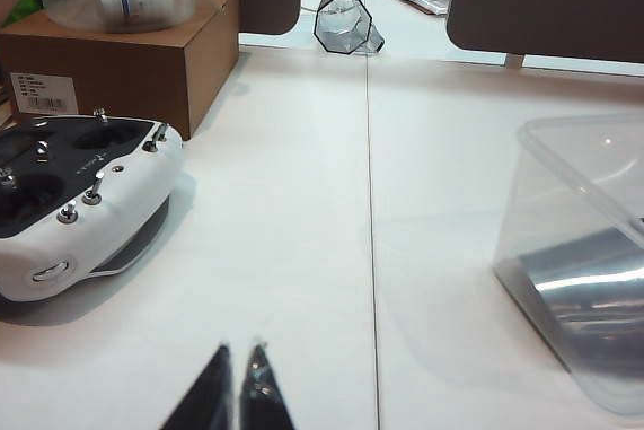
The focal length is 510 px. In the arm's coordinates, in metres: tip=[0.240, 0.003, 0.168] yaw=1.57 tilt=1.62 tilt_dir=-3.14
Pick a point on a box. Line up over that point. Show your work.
Box: pixel (164, 75)
Where the gripper would land: below the picture
Gap right in the picture ≈ -0.105 m
Gap up in the picture ≈ 0.371 m
Picture right, in the arm's axes = (cos(yaw), sin(yaw)) = (cos(1.57), sin(1.57)) = (0.001, 1.000)
Picture up, in the arm's axes = (-sin(yaw), cos(yaw)) = (-1.000, 0.001)
Move = gap right * picture right + gap up * picture up = -0.105 * (0.001, 1.000) + 0.371 * (-1.000, 0.001) = (-0.371, -0.105) m
New position = tip + move = (0.240, 0.003) + (-0.371, -0.105) = (-0.131, -0.102) m
Length of the move = sqrt((-0.371)^2 + (-0.105)^2) = 0.386 m
Lined up already (within 0.02 m)? 0.386 >= 0.02, so no
